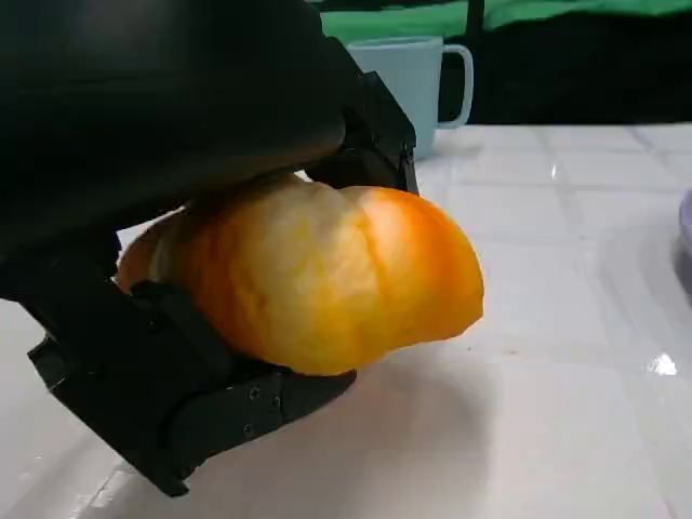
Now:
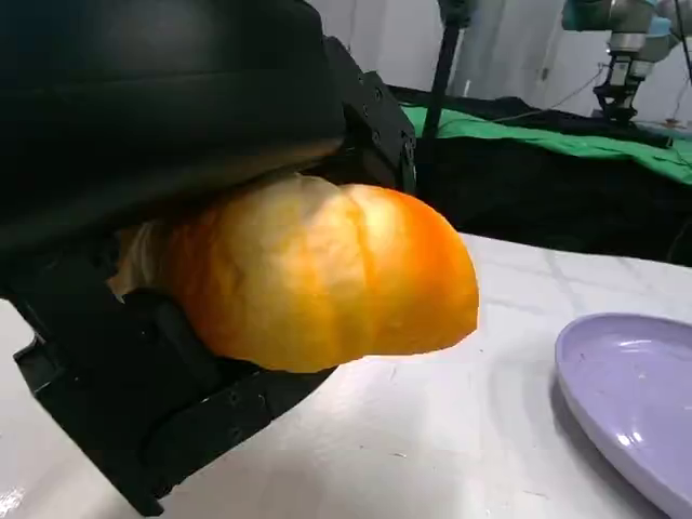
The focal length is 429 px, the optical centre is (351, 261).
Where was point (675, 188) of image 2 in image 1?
out of view
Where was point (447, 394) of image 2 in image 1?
[554, 284]
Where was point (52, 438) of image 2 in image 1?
hidden
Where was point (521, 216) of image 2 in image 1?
[592, 102]
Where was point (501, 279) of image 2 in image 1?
[587, 164]
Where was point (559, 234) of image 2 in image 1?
[639, 114]
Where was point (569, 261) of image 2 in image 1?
[663, 134]
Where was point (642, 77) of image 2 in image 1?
out of view
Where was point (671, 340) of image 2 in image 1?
out of view
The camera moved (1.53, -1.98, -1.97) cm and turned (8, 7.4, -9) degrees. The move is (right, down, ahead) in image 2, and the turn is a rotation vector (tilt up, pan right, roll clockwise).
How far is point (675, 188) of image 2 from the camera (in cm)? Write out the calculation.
Match in image 1: out of view, so can't triangulate
Estimated depth ≈ 69.2 cm
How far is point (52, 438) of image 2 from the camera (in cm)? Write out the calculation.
Match in image 1: hidden, so can't triangulate
Estimated depth ≈ 17.9 cm
